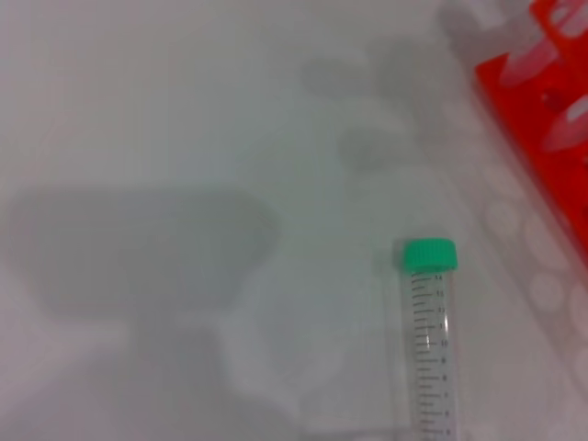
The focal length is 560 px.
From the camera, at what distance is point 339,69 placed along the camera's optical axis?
0.261 m

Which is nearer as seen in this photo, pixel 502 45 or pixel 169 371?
pixel 169 371

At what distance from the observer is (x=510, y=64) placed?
0.255 meters

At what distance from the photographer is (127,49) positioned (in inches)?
9.38

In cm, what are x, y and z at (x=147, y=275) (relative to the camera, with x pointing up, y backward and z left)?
(-2.0, -21.3, 5.3)

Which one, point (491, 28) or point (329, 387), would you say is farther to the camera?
point (491, 28)

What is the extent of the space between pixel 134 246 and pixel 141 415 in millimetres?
62

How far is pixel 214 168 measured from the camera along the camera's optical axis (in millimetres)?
231

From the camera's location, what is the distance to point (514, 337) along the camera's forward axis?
0.786 feet

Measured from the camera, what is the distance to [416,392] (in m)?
0.223

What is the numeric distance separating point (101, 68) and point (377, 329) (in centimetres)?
15.6

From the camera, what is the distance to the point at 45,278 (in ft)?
0.675

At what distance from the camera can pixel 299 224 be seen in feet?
0.761

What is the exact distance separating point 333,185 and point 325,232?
0.022m

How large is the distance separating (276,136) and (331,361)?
9.7cm

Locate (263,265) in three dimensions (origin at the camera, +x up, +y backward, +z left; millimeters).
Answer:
(-17, -224, 10)

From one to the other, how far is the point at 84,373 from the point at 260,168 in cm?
10.4

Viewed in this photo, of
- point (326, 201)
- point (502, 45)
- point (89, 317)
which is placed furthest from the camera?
point (502, 45)

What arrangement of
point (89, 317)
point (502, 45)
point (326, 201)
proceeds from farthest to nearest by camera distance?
point (502, 45), point (326, 201), point (89, 317)

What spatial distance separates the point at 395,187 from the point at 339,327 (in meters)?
0.068

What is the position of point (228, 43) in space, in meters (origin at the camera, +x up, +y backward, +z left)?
(0.080, -0.251, 0.027)

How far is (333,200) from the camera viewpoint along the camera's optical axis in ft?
0.783

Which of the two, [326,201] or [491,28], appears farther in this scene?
[491,28]
